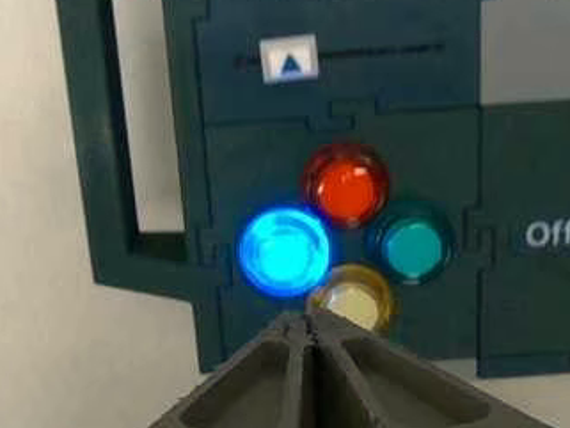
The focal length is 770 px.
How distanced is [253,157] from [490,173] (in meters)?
0.09

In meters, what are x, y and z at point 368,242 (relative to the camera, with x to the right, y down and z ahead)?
(0.031, 0.011, 0.289)

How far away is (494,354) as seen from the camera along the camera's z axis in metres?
0.31

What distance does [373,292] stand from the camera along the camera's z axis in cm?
29.4

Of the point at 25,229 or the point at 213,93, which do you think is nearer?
the point at 213,93

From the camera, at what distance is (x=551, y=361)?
1.008 feet

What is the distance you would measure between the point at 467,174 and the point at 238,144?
85mm

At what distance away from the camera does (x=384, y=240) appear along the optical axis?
0.28m

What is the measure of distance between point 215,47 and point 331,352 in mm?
173

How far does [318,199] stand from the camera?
0.28 m

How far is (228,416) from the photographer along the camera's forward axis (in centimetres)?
9.3

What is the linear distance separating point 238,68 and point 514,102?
9.9cm

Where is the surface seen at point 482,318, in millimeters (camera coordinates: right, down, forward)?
(76, 41, 301)

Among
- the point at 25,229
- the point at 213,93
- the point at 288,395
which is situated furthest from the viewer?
the point at 25,229

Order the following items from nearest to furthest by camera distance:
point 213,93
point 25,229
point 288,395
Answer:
point 288,395 → point 213,93 → point 25,229

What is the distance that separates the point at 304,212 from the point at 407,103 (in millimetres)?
54

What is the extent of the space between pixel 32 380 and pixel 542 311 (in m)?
0.26

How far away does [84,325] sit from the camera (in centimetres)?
39.6

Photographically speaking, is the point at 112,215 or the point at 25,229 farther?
the point at 25,229

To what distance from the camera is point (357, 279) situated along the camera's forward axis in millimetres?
293

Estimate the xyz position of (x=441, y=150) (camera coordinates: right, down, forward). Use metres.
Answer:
(0.057, -0.023, 0.282)

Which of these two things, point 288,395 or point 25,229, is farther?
point 25,229

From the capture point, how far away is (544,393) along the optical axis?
40.8cm
